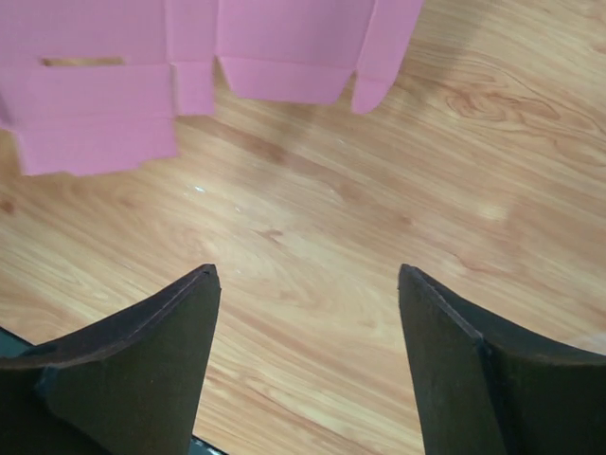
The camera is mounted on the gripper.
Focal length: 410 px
At what distance from the camera does the point at (x=154, y=283) appear in centimeters?
36.9 centimetres
Along the viewing direction, how far away is the point at (x=115, y=47) in centimeters?
18.7 centimetres
What depth does the camera see the point at (x=465, y=169) at in centimeters?
31.0 centimetres
Is it more than 10 centimetres from the camera to the point at (x=44, y=70)? Write 1 for yes and 0 for no.
1
